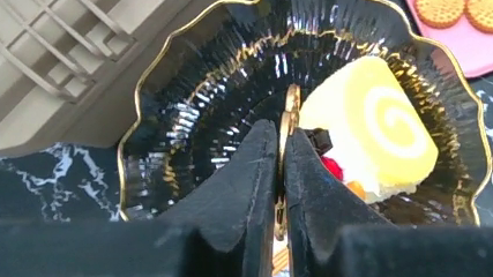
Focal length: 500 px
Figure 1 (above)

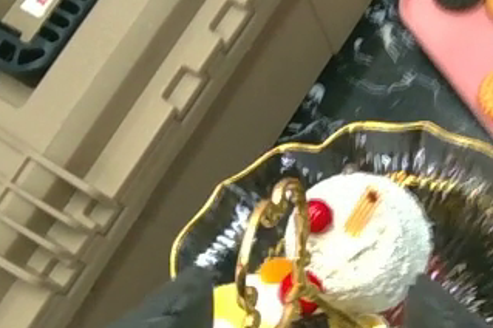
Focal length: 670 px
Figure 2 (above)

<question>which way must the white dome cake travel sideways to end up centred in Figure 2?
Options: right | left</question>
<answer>left</answer>
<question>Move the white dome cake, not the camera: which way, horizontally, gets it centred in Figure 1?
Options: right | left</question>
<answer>left</answer>
